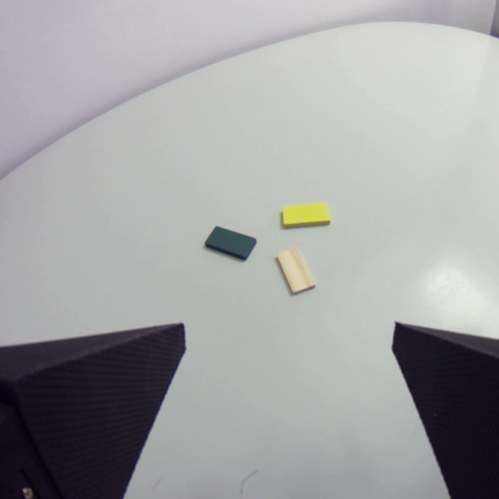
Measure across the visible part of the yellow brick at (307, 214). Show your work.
Actual span ~ 4.3 cm
Edge pixels: (281, 217), (328, 213)
Span in the image = sqrt((328 - 281)**2 + (217 - 213)**2) = 47 px
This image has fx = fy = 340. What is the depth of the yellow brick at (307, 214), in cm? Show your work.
Depth = focal length * actual span / span in the image = 340 * 4.3 / 47 = 31.1 cm
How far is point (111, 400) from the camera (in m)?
0.063
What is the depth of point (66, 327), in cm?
25.6
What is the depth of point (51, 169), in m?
0.406
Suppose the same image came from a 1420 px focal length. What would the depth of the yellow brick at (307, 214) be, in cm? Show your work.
Depth = focal length * actual span / span in the image = 1420 * 4.3 / 47 = 129.9 cm
